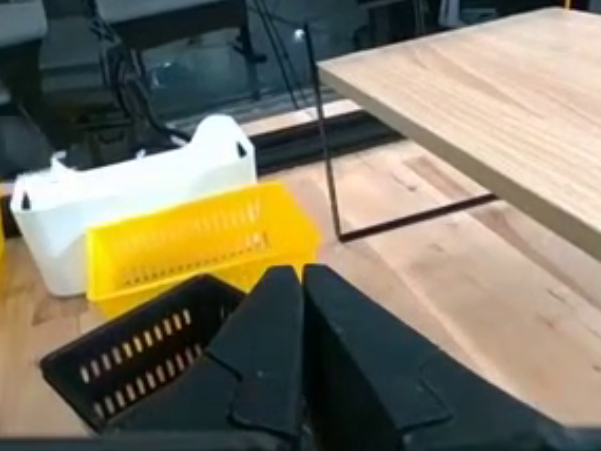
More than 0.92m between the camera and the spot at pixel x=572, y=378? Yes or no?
no
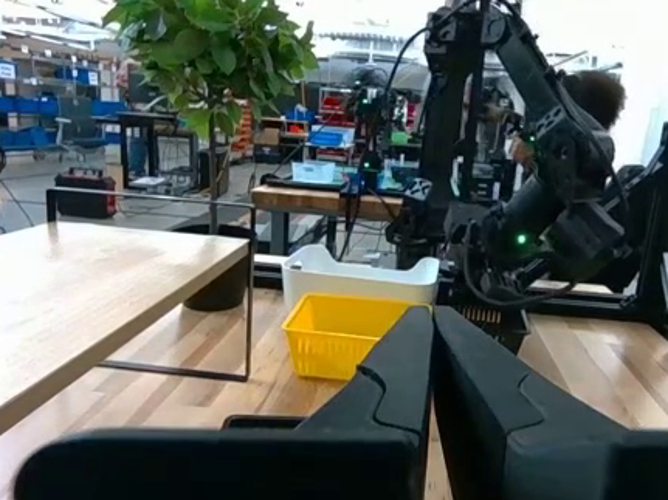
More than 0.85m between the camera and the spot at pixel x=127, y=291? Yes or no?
no
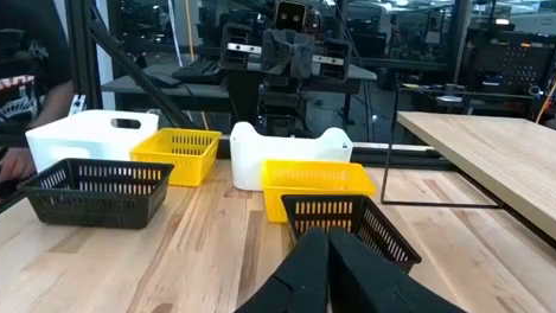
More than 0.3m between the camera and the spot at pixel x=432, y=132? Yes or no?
yes
